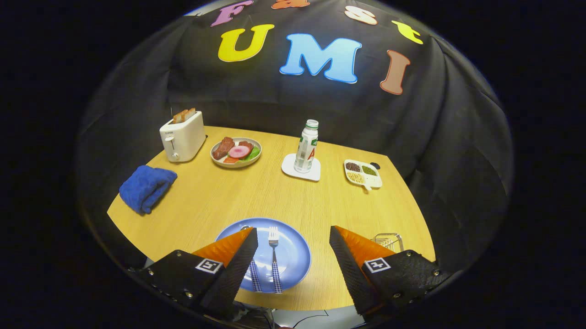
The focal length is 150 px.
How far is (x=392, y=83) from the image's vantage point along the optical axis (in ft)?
1.53

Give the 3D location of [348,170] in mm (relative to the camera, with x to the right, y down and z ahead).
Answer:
(200, -1, 548)

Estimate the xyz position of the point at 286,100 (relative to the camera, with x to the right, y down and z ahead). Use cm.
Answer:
(-4.3, -35.8, 60.2)

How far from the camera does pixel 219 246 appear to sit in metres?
0.09

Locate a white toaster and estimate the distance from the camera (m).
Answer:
[182,135], 0.370 m

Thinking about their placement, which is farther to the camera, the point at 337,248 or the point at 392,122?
the point at 392,122

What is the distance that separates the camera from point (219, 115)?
26.30 inches

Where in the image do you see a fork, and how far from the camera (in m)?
(274, 256), 0.250 m

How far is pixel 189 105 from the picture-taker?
2.050 feet

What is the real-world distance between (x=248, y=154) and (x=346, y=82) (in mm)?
529

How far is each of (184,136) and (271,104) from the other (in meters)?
0.41

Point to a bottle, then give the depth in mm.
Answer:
(306,146), 440 mm

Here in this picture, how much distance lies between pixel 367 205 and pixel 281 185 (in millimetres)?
279

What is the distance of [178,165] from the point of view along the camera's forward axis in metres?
0.42

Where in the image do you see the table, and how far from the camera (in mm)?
[229,196], 364 mm

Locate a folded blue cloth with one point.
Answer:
[146,187]

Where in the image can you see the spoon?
[253,274]

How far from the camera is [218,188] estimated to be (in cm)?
38.0

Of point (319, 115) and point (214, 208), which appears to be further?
point (319, 115)

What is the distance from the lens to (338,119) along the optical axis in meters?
0.64

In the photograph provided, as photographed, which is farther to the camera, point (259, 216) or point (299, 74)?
point (299, 74)

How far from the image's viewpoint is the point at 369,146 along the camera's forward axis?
28.02 inches

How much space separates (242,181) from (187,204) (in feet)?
0.60
